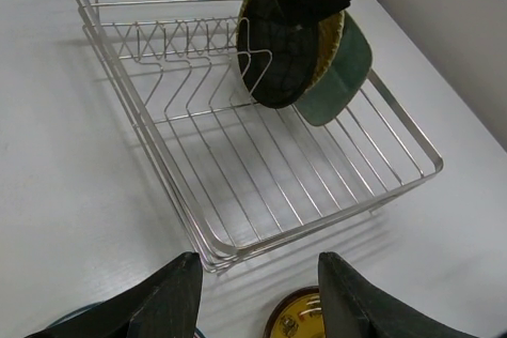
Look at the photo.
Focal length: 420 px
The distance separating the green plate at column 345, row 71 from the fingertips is 409 mm.
